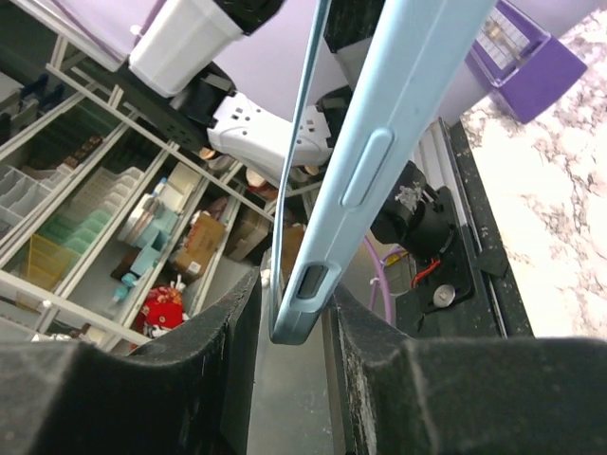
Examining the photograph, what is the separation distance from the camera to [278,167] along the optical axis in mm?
437

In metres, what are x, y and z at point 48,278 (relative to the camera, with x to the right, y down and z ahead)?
(-1.218, 0.230, 1.744)

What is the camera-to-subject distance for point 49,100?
89.40 inches

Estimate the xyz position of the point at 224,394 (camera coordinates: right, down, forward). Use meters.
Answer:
(-0.018, 0.035, 0.080)

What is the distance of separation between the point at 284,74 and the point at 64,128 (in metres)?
2.182

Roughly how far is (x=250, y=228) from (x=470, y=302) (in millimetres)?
2356

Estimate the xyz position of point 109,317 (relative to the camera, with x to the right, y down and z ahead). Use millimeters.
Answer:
(-1129, 502, 2121)

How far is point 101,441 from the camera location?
0.129ft

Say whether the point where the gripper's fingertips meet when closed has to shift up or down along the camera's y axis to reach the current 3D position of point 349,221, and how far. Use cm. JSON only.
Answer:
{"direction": "up", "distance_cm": 2.1}

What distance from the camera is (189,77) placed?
35.6 centimetres

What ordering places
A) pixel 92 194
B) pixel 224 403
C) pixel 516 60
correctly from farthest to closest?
pixel 92 194 → pixel 516 60 → pixel 224 403

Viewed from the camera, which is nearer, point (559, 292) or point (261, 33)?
point (559, 292)

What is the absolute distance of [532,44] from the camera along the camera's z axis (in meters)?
0.448

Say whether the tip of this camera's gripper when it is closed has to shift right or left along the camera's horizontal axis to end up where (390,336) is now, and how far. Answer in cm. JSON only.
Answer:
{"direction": "right", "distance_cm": 2.4}

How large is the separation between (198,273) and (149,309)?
0.394 meters

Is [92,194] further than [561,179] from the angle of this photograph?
Yes

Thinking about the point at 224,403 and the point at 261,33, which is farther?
the point at 261,33

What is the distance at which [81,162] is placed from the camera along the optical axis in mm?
2143

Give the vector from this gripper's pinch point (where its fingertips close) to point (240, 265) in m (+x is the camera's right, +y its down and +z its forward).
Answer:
(-0.506, 0.264, 2.761)

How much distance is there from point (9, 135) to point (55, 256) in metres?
0.777

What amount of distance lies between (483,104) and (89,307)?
222.5 cm

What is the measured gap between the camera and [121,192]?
228.5cm

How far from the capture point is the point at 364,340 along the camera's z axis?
0.079 meters

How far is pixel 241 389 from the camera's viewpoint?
9.9 cm

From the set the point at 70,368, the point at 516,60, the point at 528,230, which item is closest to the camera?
the point at 70,368

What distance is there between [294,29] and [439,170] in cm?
32.5

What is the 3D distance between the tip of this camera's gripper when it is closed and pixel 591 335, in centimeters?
28.7
